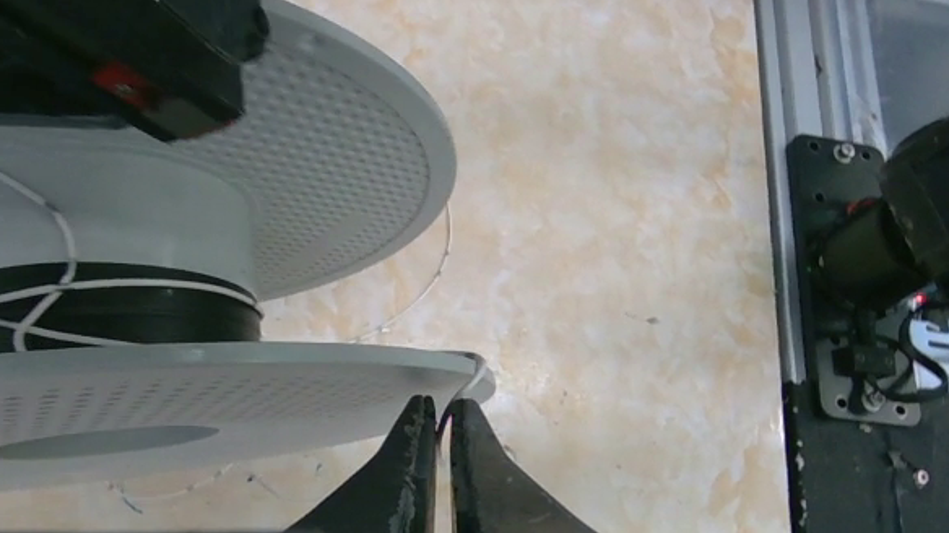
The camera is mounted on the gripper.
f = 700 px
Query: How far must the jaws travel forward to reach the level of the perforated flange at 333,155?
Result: 2.4 in ahead.
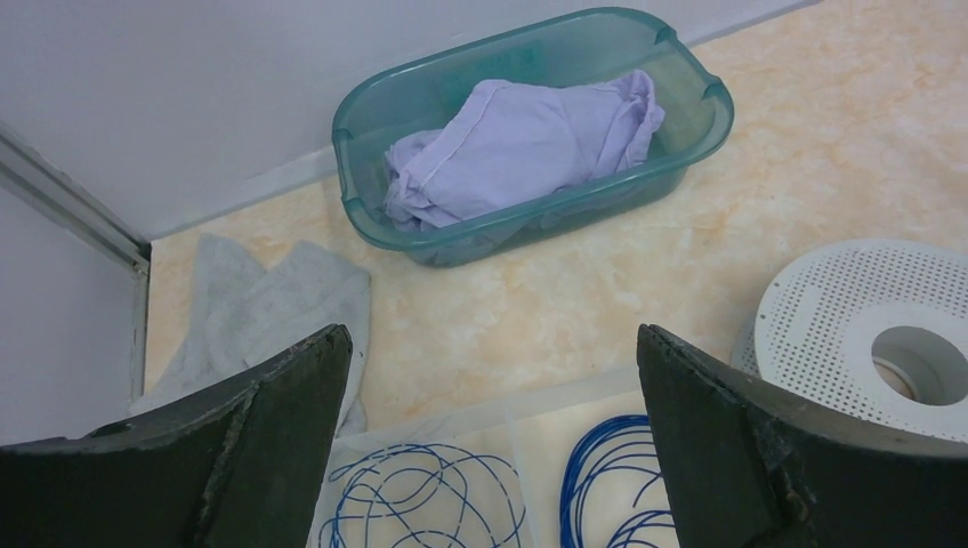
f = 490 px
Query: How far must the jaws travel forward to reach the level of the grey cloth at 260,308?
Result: 7.9 in ahead.
